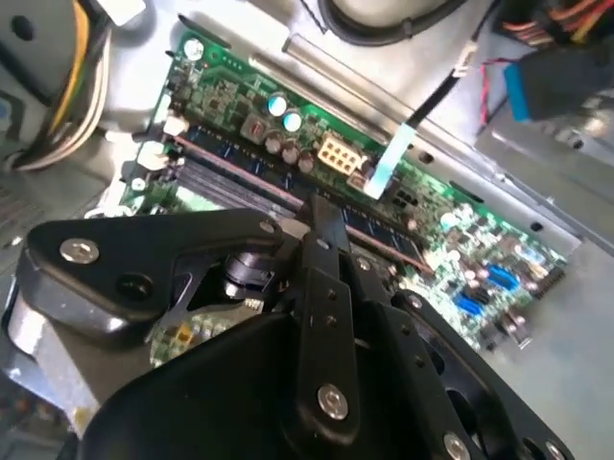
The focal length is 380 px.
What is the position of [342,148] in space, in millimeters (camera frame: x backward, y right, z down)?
(-174, 16, -37)

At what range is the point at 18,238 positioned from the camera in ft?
0.479

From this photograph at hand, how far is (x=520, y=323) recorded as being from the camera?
232 millimetres

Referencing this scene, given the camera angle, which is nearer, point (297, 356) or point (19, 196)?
point (297, 356)

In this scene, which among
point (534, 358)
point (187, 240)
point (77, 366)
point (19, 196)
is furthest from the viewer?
point (534, 358)

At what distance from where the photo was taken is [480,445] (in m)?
0.083

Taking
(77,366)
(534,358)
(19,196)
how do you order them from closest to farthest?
(77,366) → (19,196) → (534,358)

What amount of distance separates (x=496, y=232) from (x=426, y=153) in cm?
6.1

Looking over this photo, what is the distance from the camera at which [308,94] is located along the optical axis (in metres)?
0.181

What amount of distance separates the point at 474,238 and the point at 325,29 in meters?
0.136

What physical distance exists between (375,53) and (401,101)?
27mm

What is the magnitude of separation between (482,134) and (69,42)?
8.01 inches

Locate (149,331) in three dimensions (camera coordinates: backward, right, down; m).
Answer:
(-0.068, -0.028, 0.018)

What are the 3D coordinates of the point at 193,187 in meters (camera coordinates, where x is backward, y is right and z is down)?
(-0.191, -0.057, -0.021)

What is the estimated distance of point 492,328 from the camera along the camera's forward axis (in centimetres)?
24.1

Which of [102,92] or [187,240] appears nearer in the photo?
[187,240]

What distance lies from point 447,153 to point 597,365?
0.432ft

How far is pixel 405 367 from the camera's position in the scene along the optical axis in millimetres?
77

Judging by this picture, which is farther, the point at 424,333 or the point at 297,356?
the point at 424,333

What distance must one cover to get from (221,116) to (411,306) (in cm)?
12.3

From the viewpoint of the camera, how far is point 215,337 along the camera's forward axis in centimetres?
7.5

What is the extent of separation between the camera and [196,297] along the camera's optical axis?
0.332ft

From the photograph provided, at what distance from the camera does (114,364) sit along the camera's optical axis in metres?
0.064
